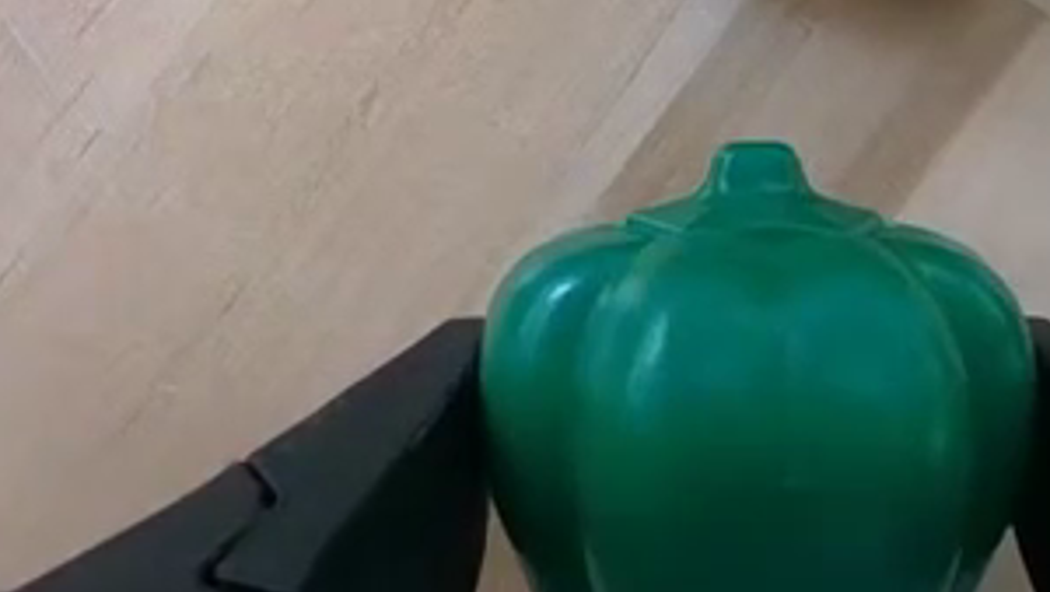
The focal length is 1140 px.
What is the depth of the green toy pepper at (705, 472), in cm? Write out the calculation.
Physical size ≈ 4.2 cm
Edge pixels: (495, 472), (1020, 472)
Apparent size = 1020 - 495 = 525 px
Distance from the camera = focal length · physical size / apparent size = 1140 · 4.2 / 525 = 9.1 cm
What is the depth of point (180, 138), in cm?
12.8
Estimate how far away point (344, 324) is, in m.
0.125
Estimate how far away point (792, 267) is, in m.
0.088
